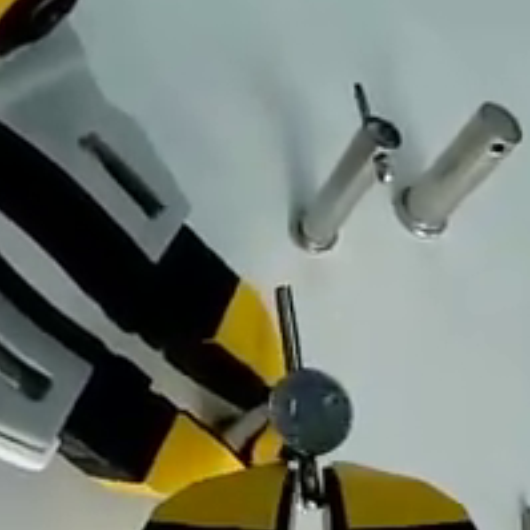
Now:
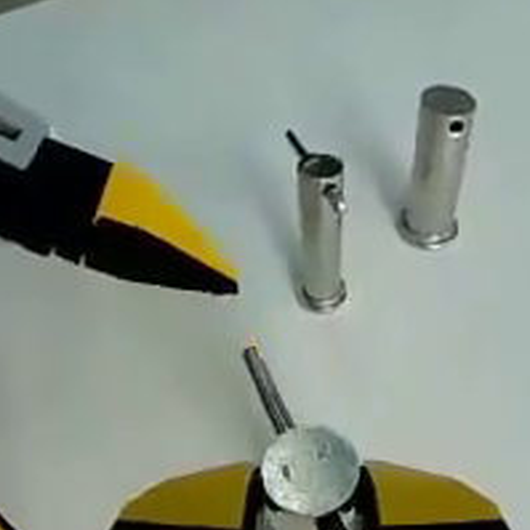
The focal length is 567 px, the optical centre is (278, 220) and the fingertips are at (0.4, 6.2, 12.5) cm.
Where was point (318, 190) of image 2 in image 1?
[369, 153]
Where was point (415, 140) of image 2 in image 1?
[452, 138]
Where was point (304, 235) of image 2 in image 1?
[329, 185]
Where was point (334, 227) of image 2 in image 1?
[360, 189]
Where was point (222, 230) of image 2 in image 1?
[242, 136]
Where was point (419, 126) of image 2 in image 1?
[463, 130]
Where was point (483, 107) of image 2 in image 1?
[522, 139]
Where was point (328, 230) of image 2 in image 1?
[354, 190]
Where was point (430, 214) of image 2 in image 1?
[429, 203]
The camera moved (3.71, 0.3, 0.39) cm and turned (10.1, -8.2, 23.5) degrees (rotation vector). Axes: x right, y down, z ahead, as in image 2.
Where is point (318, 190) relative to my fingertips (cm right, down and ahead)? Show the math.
Same point in image 1: (369, 153)
Lens distortion: small
Corrected for the turn = (369, 153) rotated by (-10.1, 8.2, -23.5) degrees = (436, 202)
Disparity in x = 436 − 318 = 118 px
Pixels from centre = 436 − 278 = 158 px
Depth = (focal length × move right − pixels from centre × move ahead) / disparity = (567 × 3.71 − 158 × 0.39) / 118 = (2103.57 − 61.62) / 118 = 2041.95 / 118 = 17.3 cm
Right of the camera = (x − centre x) × depth / focal length = (318 − 278) × 17.3 / 567 = 1.2 cm
Down from the camera = (y − centre y) × depth / focal length = (190 − 220) × 17.3 / 567 = -0.9 cm
From the fingertips = (right, down, depth) − fingertips = (1.2, -0.9, 17.3) − (0.4, 6.2, 12.5) = (0.8, -7.1, 4.8) cm
Between the fingers? no
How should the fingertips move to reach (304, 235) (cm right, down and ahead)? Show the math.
Same point in image 1: (329, 185)
Lens distortion: small
Corrected for the turn = (329, 185) rotated by (-10.1, 8.2, -23.5) degrees = (412, 248)
Disparity in x = 412 − 304 = 108 px
Pixels from centre = 412 − 278 = 134 px
Depth = (focal length × move right − pixels from centre × move ahead) / disparity = (567 × 3.71 − 134 × 0.39) / 108 = (2103.57 − 52.26) / 108 = 2051.31 / 108 = 19.0 cm
Right of the camera = (x − centre x) × depth / focal length = (304 − 278) × 19.0 / 567 = 0.9 cm
Down from the camera = (y − centre y) × depth / focal length = (235 − 220) × 19.0 / 567 = 0.5 cm
From the fingertips = (right, down, depth) − fingertips = (0.9, 0.5, 19.0) − (0.4, 6.2, 12.5) = (0.5, -5.7, 6.5) cm
Between the fingers? no
